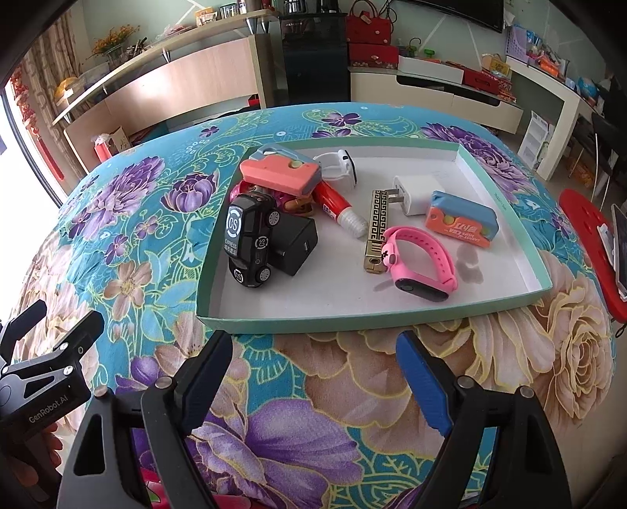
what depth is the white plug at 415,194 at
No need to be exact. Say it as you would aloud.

one hundred ninety-eight millimetres

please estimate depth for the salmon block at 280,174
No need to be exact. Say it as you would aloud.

one hundred eighty-nine millimetres

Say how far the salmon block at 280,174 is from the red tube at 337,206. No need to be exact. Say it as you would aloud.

fifty-six millimetres

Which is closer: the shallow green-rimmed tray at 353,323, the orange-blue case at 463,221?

the shallow green-rimmed tray

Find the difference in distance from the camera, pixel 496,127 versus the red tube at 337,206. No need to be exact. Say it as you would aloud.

eight hundred ninety-six millimetres

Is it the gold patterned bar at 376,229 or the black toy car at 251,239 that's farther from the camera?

the gold patterned bar

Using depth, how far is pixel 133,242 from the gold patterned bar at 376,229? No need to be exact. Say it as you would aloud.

two hundred seventy-seven millimetres

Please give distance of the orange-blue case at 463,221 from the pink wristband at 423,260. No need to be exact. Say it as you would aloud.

fifty-one millimetres

